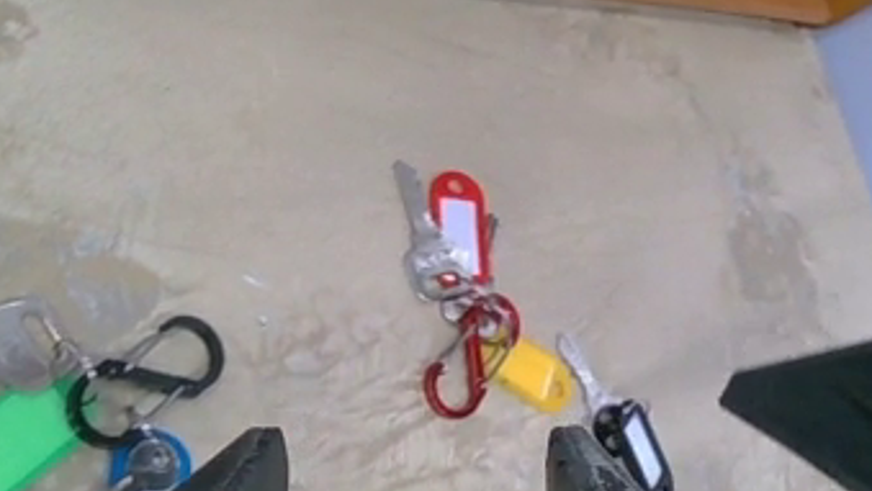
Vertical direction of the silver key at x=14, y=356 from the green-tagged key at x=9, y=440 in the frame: up
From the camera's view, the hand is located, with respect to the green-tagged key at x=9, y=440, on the right.
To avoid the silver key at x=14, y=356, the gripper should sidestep right.
